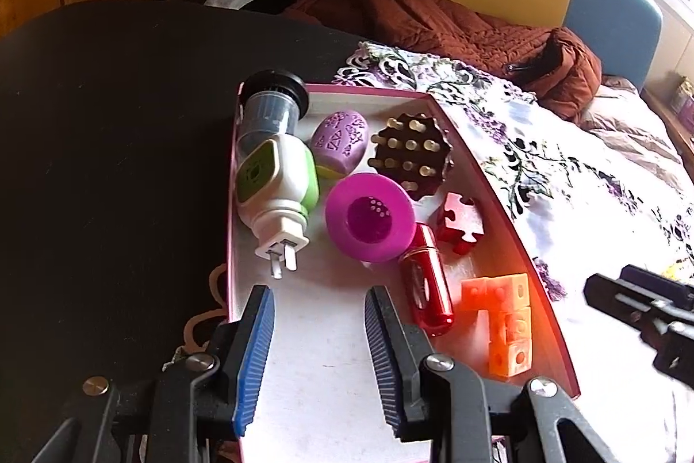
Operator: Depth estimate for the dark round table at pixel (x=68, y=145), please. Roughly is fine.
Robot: 26 cm
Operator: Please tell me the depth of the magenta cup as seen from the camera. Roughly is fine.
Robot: 22 cm
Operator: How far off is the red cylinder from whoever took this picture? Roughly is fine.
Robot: 19 cm
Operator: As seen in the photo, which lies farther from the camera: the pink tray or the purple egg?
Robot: the purple egg
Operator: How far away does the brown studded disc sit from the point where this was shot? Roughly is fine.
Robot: 25 cm
